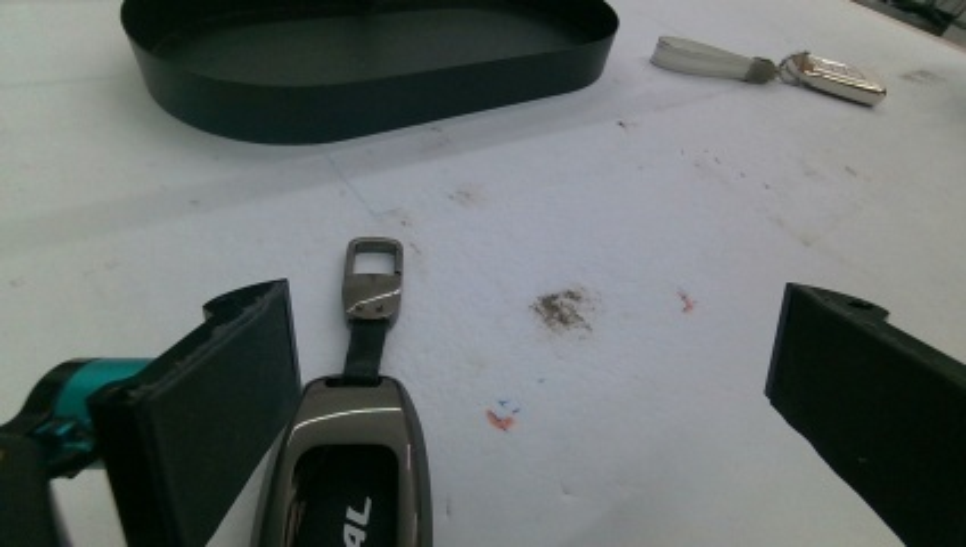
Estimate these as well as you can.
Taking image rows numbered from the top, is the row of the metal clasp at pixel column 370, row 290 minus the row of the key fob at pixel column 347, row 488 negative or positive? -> negative
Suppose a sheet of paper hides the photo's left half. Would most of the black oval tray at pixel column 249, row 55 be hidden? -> yes
